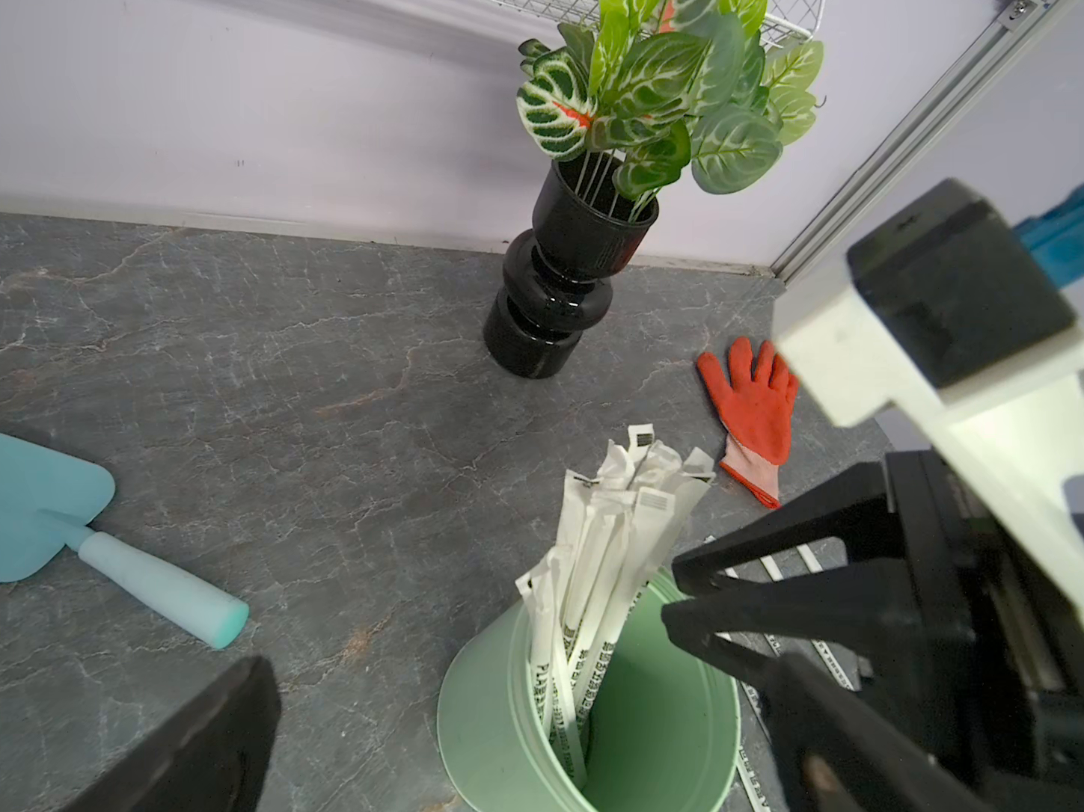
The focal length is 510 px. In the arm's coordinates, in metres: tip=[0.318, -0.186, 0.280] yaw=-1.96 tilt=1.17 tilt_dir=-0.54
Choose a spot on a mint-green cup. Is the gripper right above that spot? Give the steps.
Mint-green cup: at (508, 725)
Where the gripper would land: (351, 781)
Gap right in the picture ≈ 0.045 m
Gap up in the picture ≈ 0.011 m
Picture right, in the arm's axes = (cos(yaw), sin(yaw)) = (cos(-1.96), sin(-1.96)) = (-0.379, -0.925)
Picture up, in the arm's axes = (-sin(yaw), cos(yaw)) = (0.925, -0.379)
Move = gap right * picture right + gap up * picture up = 0.045 * (-0.379, -0.925) + 0.011 * (0.925, -0.379) = (-0.007, -0.046) m
New position = tip + move = (0.318, -0.186) + (-0.007, -0.046) = (0.311, -0.232) m
Length of the move = sqrt((-0.007)^2 + (-0.046)^2) = 0.047 m
Lined up (within 0.02 m)? 0.047 >= 0.02, so no
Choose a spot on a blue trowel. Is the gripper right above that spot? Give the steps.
Blue trowel: at (10, 508)
Where the gripper would land: (351, 781)
Gap right in the picture ≈ -0.219 m
Gap up in the picture ≈ 0.118 m
Picture right, in the arm's axes = (cos(yaw), sin(yaw)) = (cos(-1.96), sin(-1.96)) = (-0.379, -0.925)
Picture up, in the arm's axes = (-sin(yaw), cos(yaw)) = (0.925, -0.379)
Move = gap right * picture right + gap up * picture up = -0.219 * (-0.379, -0.925) + 0.118 * (0.925, -0.379) = (0.192, 0.158) m
New position = tip + move = (0.318, -0.186) + (0.192, 0.158) = (0.510, -0.028) m
Length of the move = sqrt(0.192^2 + 0.158^2) = 0.249 m
Lined up (within 0.02 m)? 0.249 >= 0.02, so no
